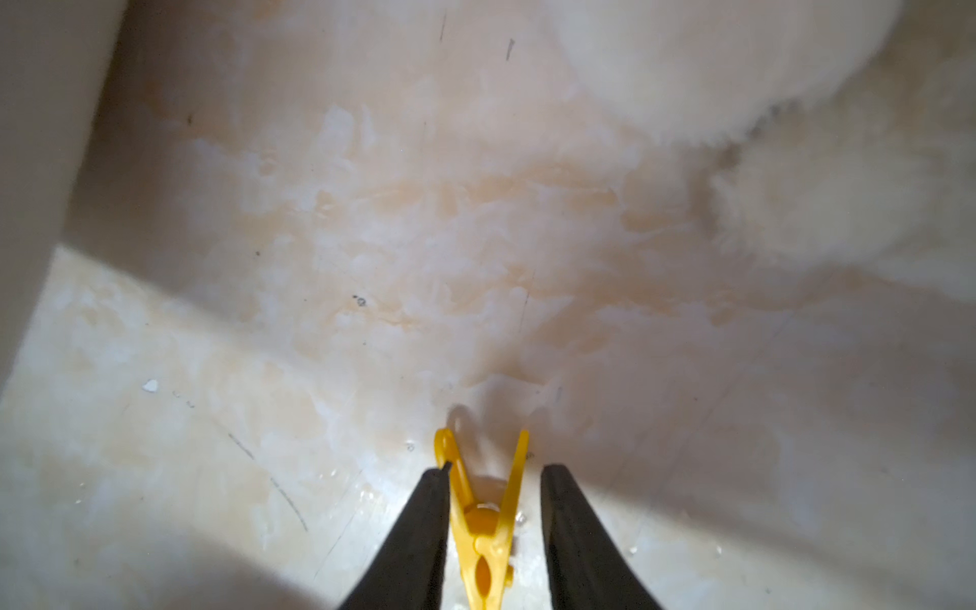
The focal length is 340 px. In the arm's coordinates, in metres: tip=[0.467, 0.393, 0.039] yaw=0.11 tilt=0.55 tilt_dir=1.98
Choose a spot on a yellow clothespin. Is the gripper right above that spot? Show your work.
Yellow clothespin: pixel (484, 532)
Going straight down, the gripper lands at: (510, 487)
Offset right in the image ≈ -0.008 m
Offset up in the image ≈ -0.013 m
Image right, in the arm's axes = (cos(yaw), sin(yaw)) = (cos(0.11), sin(0.11)) = (0.994, 0.110)
Image up, in the arm's axes = (-sin(yaw), cos(yaw)) = (-0.110, 0.994)
Move = offset right × image right + offset up × image up = -0.008 × (0.994, 0.110) + (-0.013) × (-0.110, 0.994) = (-0.007, -0.014) m
New position = tip + move = (0.467, 0.393) + (-0.007, -0.014) = (0.460, 0.379) m
Length of the move = √((-0.007)² + (-0.014)²) = 0.016 m
Lined up (within 0.02 m)? 0.016 < 0.02, so yes
